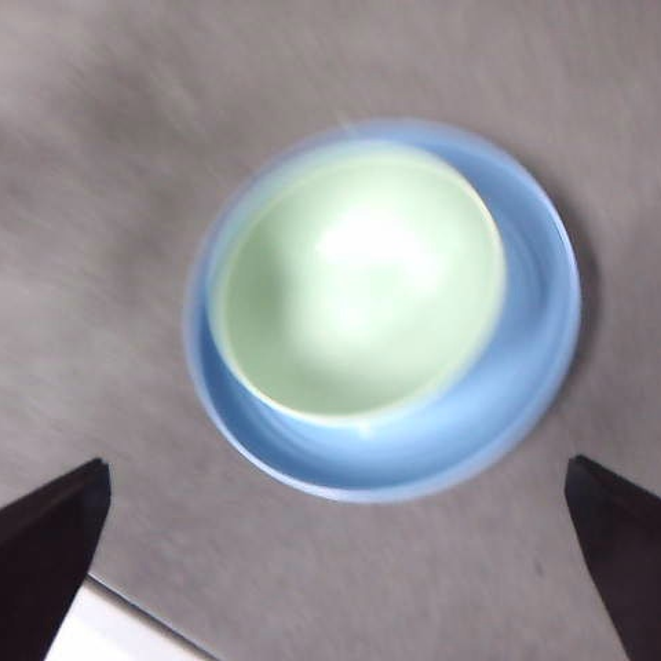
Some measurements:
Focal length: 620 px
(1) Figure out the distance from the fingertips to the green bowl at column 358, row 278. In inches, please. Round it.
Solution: The gap between the jaw tips and the green bowl at column 358, row 278 is about 9 in.
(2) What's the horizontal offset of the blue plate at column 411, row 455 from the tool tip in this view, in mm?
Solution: I need to move sideways to line up with the blue plate at column 411, row 455, and the move is 36 mm to the right.
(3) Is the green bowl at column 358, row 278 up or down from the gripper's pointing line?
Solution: In the gripper's frame, pointing straight at the green bowl at column 358, row 278 requires the gripper to move down.
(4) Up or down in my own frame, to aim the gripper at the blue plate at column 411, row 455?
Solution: For pointing at the blue plate at column 411, row 455, the required vertical shift in gripper coordinates is down.
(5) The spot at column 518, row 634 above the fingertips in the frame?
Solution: No.
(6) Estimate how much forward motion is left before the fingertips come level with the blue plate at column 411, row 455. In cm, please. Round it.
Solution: In the gripper's forward direction, the gap from the tips to the blue plate at column 411, row 455 measures 16 cm.
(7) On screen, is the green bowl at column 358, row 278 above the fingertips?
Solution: Yes.
